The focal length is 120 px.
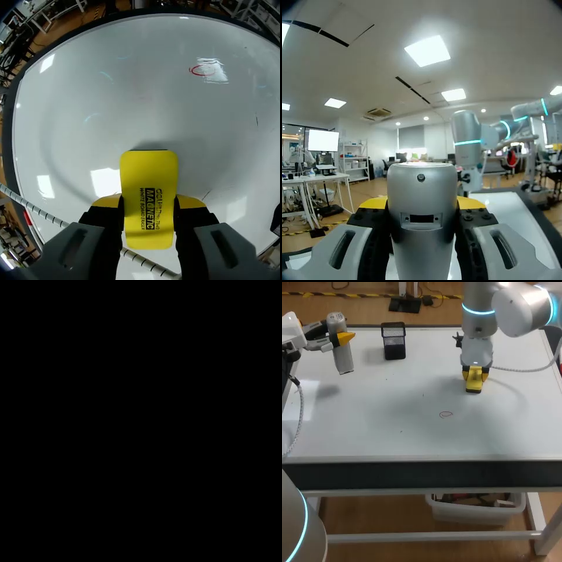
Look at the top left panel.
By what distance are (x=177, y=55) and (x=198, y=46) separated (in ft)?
0.143

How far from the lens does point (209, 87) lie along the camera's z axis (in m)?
0.123

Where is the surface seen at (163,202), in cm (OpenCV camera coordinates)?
(1.9, 5.1, 9.0)

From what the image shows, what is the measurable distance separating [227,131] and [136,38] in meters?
0.180

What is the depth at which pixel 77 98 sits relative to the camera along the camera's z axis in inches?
5.57

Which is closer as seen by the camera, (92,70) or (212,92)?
(212,92)

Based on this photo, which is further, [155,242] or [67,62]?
[67,62]

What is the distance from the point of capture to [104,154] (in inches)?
5.19

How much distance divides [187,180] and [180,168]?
1.5cm

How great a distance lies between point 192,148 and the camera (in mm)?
122

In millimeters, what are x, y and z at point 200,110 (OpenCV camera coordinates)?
(67, -34, 123)

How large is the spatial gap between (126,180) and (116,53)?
16.2 centimetres

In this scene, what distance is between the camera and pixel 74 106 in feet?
0.463

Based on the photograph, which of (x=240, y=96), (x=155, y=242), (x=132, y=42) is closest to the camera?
(x=155, y=242)

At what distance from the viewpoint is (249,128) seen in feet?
0.371

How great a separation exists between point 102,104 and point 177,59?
11.1 cm

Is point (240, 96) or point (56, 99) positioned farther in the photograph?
point (56, 99)

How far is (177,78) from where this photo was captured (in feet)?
0.420

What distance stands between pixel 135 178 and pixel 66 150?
103mm

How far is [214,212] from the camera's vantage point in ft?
0.369

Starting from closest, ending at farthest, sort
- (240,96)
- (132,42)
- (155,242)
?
(155,242) < (240,96) < (132,42)

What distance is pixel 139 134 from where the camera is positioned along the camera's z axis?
0.423 feet

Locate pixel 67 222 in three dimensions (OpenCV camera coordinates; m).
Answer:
(-0.114, 0.125, 0.133)
